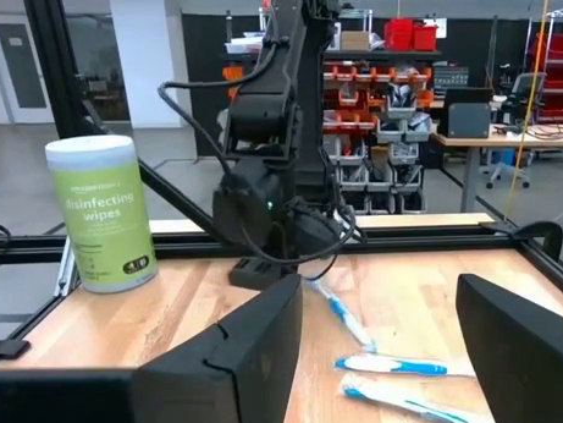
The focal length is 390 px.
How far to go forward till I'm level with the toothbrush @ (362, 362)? Roughly 25.7 centimeters.
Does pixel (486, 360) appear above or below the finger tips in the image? In the image, pixel (486, 360) is below the finger tips.
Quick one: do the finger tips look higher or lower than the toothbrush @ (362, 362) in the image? The finger tips are higher in the image.
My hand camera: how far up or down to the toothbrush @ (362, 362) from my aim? Approximately 24.4 centimeters down.
